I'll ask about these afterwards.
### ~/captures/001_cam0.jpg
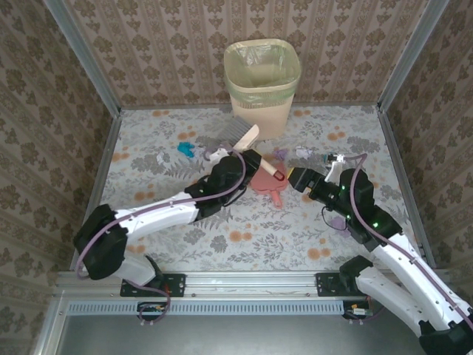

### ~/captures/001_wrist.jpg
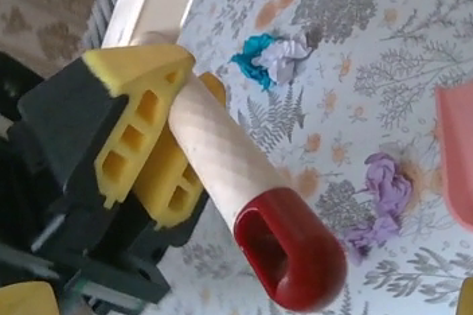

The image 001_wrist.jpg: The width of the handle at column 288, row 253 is 2.1 cm.
